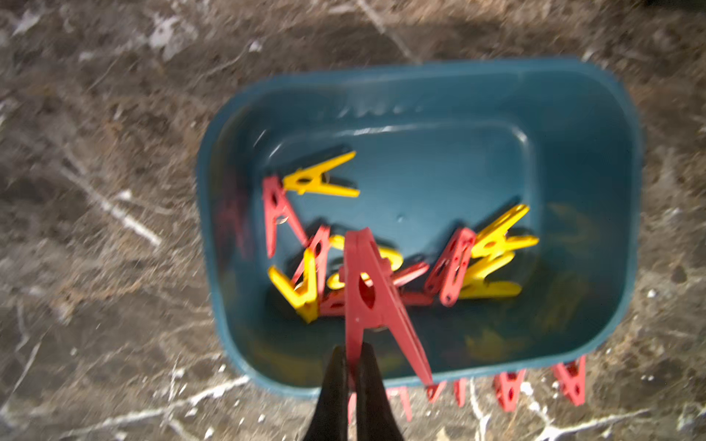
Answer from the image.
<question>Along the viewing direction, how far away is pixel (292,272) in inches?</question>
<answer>~7.7 in</answer>
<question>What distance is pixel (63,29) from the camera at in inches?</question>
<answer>~6.8 in</answer>
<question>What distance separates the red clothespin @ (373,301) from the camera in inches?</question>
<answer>~3.1 in</answer>
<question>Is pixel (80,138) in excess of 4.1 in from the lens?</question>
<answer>Yes</answer>
